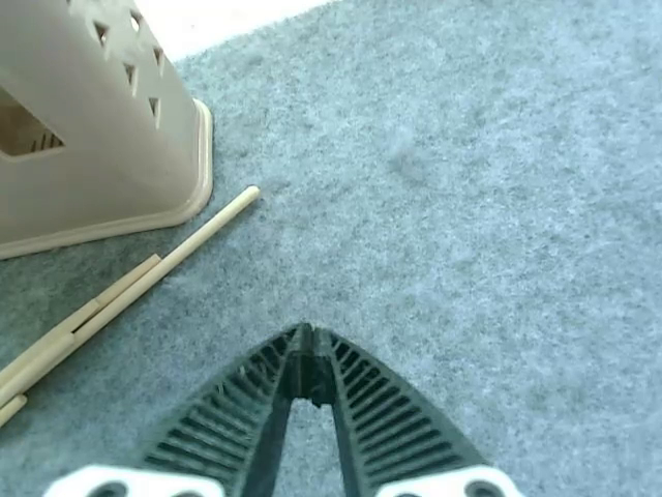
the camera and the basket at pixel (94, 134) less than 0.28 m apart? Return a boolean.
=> True
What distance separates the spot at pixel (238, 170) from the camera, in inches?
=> Around 8.5 in
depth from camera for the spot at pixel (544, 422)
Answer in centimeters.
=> Around 15.2 cm
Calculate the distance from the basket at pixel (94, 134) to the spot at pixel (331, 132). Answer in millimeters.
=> Around 100 mm
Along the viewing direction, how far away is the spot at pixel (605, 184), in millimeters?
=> Around 185 mm
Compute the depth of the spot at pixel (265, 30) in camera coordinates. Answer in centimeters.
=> Around 25.6 cm
